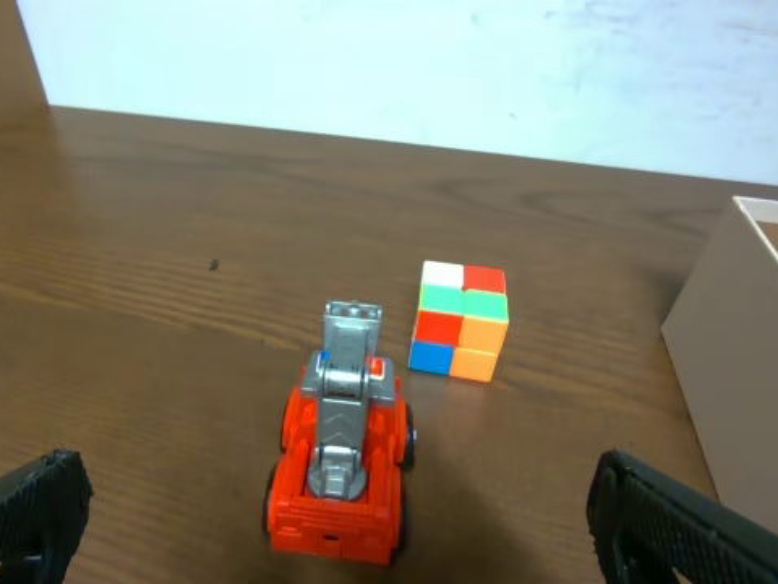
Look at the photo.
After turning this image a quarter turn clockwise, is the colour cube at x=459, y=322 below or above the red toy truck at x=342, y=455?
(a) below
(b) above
(a) below
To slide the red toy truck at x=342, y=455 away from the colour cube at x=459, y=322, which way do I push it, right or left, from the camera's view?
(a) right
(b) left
(b) left
